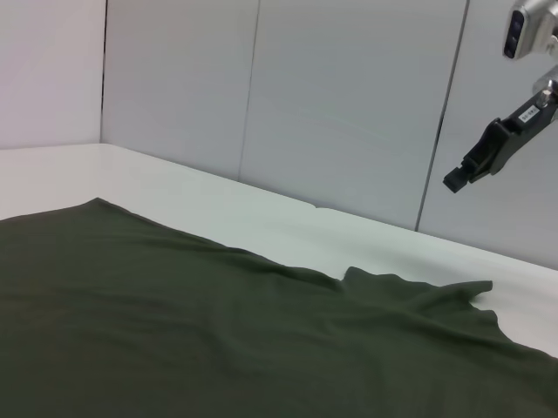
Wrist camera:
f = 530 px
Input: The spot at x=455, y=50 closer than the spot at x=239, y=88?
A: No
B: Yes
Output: B
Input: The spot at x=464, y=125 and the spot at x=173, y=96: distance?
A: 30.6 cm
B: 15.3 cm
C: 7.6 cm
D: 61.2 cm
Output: D
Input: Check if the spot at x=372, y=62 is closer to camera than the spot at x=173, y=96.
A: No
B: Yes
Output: B
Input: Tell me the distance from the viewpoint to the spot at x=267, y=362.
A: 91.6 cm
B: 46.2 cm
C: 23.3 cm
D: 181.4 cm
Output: B
